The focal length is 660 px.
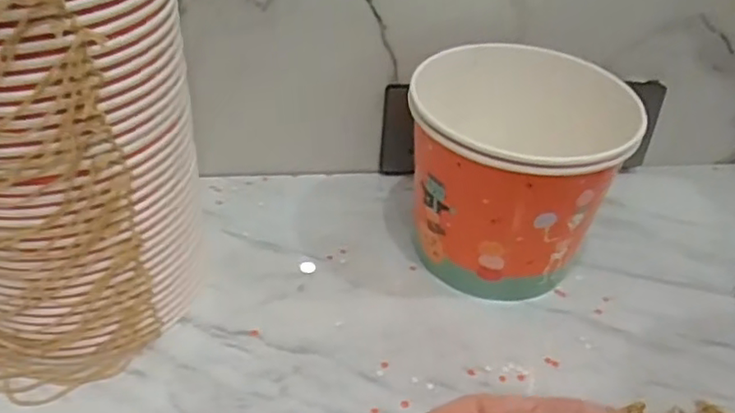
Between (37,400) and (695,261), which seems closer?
(37,400)

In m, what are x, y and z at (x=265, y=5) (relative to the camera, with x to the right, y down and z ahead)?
(-0.080, -0.157, 0.516)

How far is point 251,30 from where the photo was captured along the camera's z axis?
52.8 centimetres

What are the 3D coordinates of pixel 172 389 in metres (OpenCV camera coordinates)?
(-0.127, 0.119, 0.428)

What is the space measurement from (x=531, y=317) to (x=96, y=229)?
313 mm

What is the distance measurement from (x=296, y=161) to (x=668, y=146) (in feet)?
1.186

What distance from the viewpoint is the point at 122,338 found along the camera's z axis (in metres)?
0.436

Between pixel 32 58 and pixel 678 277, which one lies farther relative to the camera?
pixel 678 277

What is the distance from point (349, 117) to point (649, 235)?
0.285 metres

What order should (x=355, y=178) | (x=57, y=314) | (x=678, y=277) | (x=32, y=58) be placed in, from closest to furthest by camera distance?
(x=32, y=58) < (x=57, y=314) < (x=678, y=277) < (x=355, y=178)

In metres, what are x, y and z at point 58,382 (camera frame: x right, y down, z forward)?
(-0.200, 0.114, 0.425)

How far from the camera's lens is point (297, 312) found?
1.583 feet

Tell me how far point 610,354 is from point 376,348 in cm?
16.8

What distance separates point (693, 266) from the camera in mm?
554

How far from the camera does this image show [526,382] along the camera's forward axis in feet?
1.473

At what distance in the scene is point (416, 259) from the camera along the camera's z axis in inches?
21.23

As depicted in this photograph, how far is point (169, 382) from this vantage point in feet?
1.416

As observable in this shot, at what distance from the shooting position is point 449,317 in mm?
493

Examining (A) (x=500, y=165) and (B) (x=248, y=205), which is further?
(B) (x=248, y=205)

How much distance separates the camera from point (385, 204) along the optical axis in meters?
0.595

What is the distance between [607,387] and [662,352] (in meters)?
0.069

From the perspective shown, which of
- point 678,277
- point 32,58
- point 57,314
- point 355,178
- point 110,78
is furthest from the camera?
point 355,178

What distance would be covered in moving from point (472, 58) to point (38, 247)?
1.128 ft
